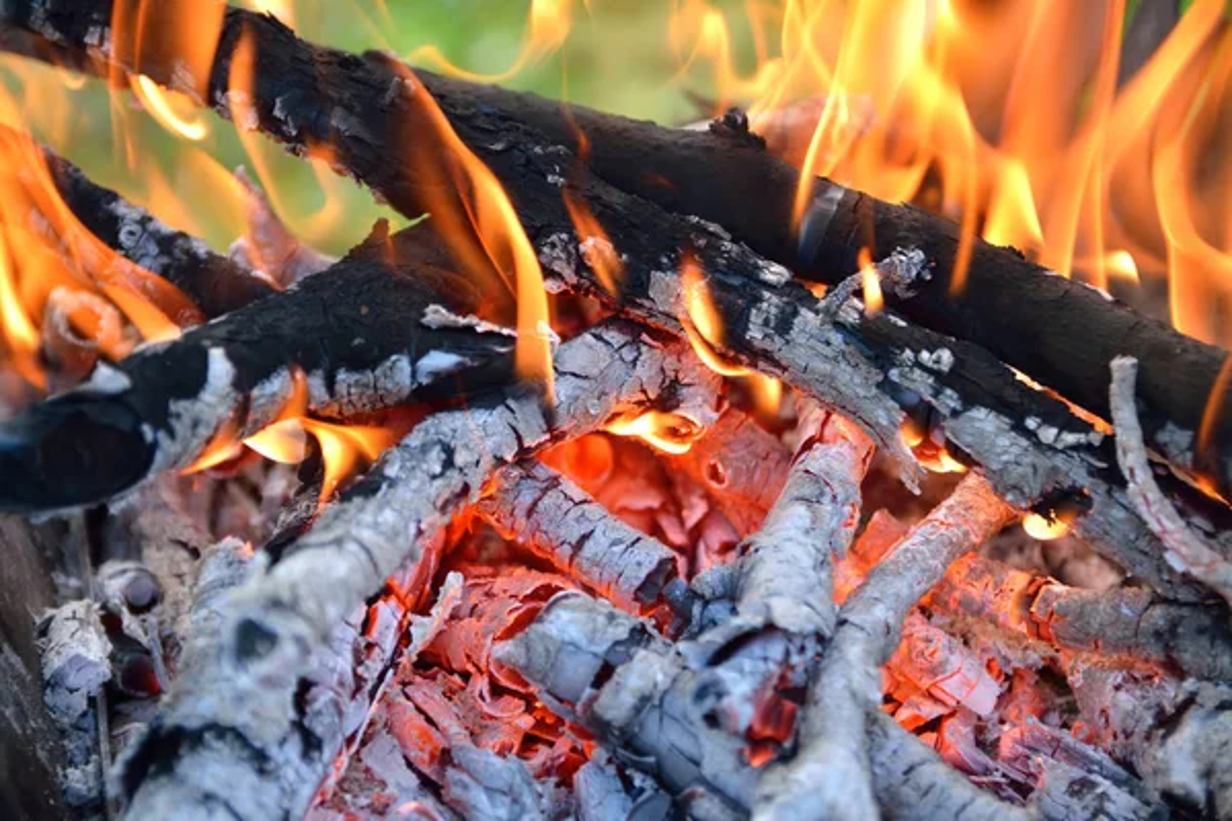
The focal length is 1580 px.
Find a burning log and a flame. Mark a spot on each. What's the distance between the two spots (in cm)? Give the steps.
Burning log: pixel (446, 483), depth: about 59.1 cm
Flame: pixel (485, 232), depth: about 66.8 cm
Difference across the image: about 10.2 cm
Depth difference = 66.8 - 59.1 = 7.7 cm
Distance = sqrt(difference across the image^2 + depth difference^2) = sqrt(10.2^2 + 7.7^2) = 12.8 cm
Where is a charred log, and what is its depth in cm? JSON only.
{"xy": [157, 245], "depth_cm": 72.6}
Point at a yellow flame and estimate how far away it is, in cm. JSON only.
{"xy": [660, 429], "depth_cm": 69.5}
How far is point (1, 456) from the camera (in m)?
0.514
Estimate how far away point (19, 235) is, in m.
0.724
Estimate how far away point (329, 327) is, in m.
0.597
